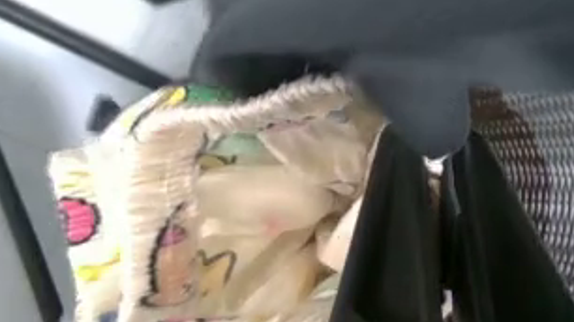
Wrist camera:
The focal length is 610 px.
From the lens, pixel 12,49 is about 577 millimeters away.
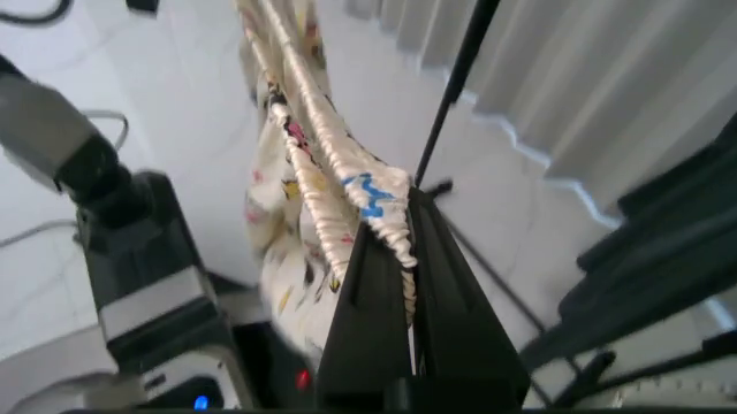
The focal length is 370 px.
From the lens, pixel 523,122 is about 1482 millimeters away.
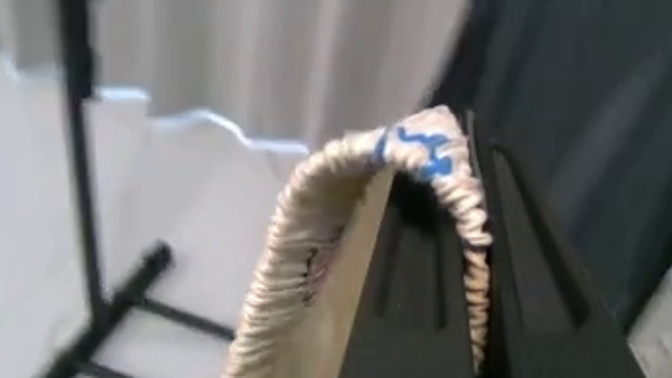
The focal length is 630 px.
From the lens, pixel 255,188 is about 1393 millimeters away.
